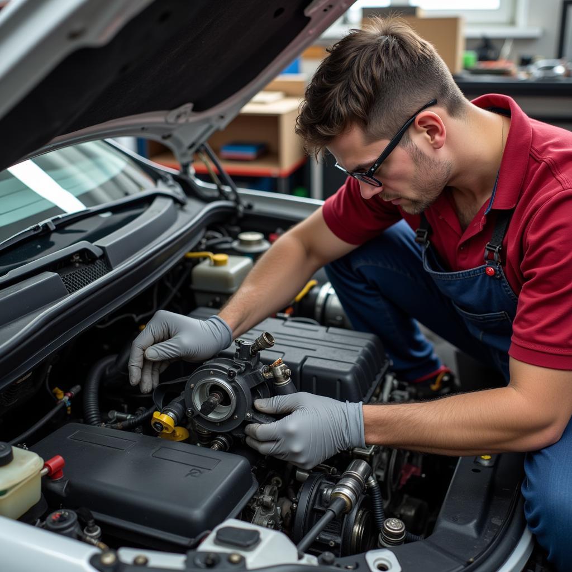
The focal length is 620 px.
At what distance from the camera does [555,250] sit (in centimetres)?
112

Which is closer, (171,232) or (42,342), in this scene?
(42,342)

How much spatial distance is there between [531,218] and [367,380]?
1.54ft

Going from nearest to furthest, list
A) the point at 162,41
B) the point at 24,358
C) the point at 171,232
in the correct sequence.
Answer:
the point at 162,41
the point at 24,358
the point at 171,232

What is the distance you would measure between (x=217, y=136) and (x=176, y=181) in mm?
2067

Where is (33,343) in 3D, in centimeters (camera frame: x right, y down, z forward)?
(-43, 10, 106)

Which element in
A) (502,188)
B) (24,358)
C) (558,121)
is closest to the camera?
(24,358)

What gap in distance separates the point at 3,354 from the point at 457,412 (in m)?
0.79

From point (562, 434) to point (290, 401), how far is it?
515 mm

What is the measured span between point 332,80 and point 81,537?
94 centimetres

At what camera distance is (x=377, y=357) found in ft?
4.64

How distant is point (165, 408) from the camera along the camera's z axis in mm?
1149

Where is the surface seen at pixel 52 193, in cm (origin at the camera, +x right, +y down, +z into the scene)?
(-55, -22, 146)

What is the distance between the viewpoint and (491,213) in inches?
52.1

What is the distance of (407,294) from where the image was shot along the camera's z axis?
5.50 feet

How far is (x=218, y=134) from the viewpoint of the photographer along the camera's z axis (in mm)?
3984

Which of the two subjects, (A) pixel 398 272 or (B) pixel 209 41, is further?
(A) pixel 398 272

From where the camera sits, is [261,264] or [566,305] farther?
[261,264]

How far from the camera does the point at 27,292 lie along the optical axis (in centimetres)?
112

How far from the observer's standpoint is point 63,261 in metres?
1.27

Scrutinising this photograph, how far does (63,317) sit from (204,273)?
1.94 ft

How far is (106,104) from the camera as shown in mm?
1178

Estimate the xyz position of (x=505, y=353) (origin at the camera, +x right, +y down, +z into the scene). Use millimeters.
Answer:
(519, 159, 1459)
